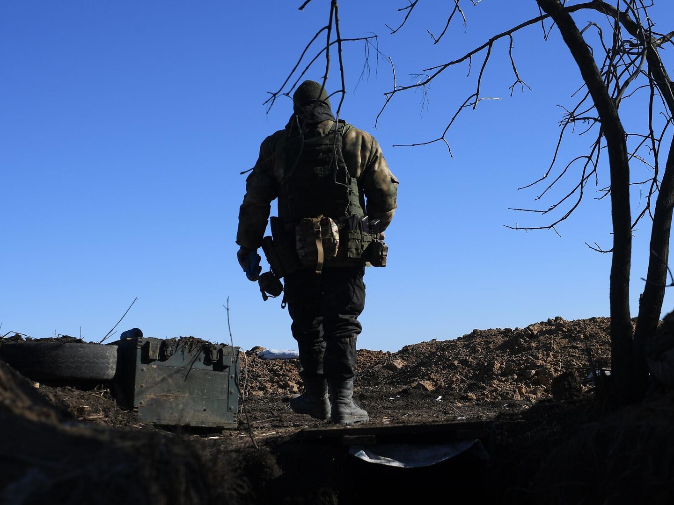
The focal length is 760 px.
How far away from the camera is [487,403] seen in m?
6.83

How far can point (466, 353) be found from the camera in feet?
31.8

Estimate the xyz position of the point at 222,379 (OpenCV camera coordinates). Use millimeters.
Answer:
(-804, 892, 5272)

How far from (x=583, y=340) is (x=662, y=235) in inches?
203

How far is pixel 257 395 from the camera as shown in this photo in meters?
8.28

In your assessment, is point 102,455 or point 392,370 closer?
point 102,455

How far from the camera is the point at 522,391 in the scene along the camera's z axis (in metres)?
7.41

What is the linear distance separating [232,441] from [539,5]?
10.5ft

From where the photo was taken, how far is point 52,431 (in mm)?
2283

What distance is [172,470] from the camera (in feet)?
6.95

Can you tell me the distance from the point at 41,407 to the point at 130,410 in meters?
2.28

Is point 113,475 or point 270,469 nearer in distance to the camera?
point 113,475

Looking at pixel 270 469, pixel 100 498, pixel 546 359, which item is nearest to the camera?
pixel 100 498

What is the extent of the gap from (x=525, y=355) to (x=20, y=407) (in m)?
7.42

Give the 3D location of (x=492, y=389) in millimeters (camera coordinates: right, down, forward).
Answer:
(1555, 1377, 7605)

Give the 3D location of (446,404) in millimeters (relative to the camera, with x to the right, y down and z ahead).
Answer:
(985, 1374, 6834)

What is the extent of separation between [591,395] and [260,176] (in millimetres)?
2595

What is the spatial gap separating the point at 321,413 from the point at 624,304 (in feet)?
6.97

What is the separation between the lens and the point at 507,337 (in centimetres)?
1027

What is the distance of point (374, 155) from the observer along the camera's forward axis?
525cm

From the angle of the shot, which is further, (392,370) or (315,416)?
(392,370)

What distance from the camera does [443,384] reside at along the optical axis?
8.26m

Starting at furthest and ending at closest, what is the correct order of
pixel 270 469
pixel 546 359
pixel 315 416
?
pixel 546 359, pixel 315 416, pixel 270 469
